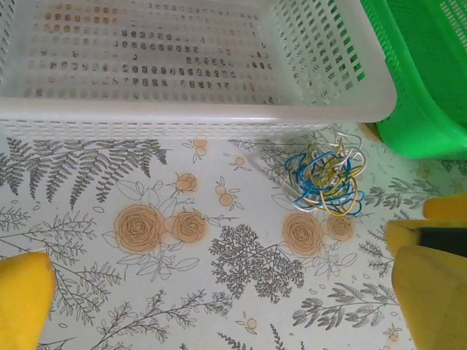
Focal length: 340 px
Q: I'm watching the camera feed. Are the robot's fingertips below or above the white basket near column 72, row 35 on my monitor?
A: The robot's fingertips appear below the white basket near column 72, row 35 in the camera image.
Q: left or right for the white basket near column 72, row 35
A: Left, no doubt.
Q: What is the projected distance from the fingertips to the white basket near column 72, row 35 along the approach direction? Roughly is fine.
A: Around 0.29 metres to go.
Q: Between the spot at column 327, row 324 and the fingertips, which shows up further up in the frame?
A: In the frame, the fingertips appear further up.
